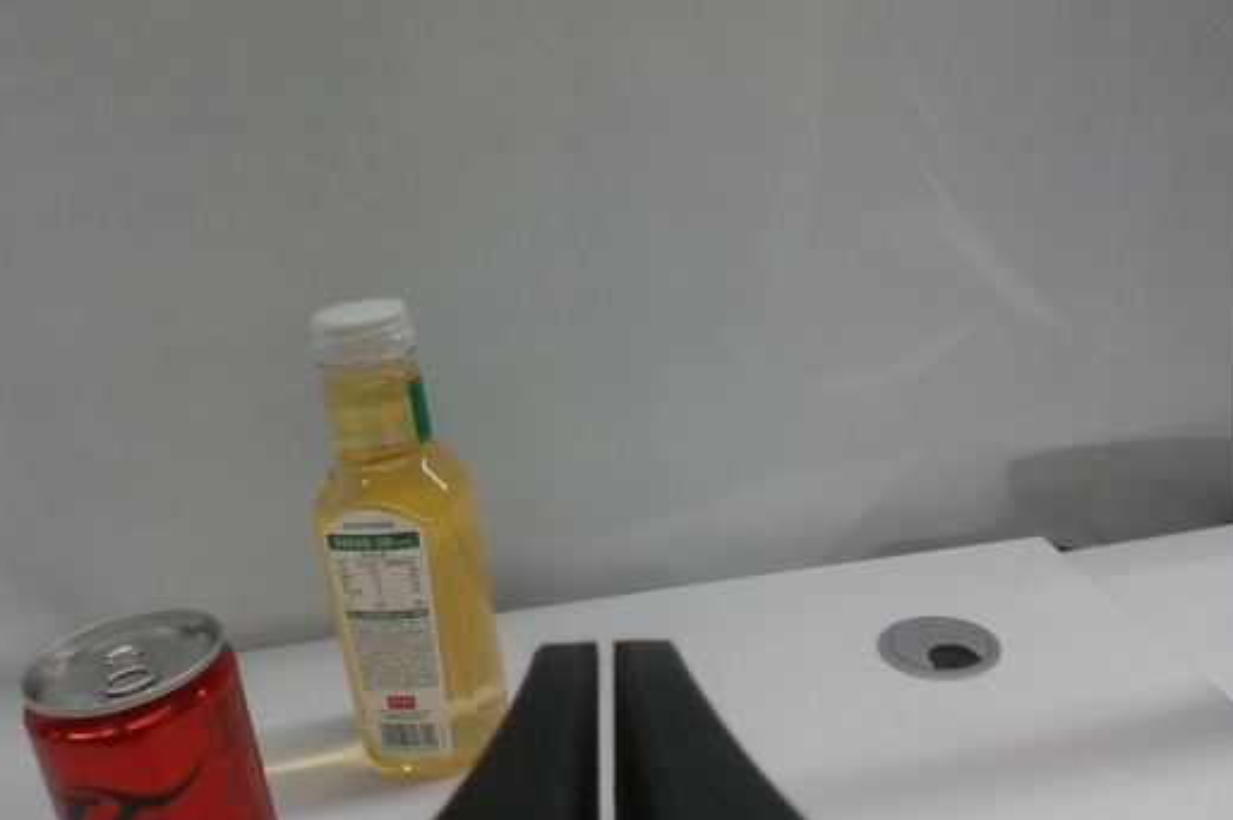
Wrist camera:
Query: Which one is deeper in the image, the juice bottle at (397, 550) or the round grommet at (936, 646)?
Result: round grommet
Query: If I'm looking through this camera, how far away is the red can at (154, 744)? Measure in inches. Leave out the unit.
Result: 12.2
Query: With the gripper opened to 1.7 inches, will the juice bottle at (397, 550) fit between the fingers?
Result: Nope.
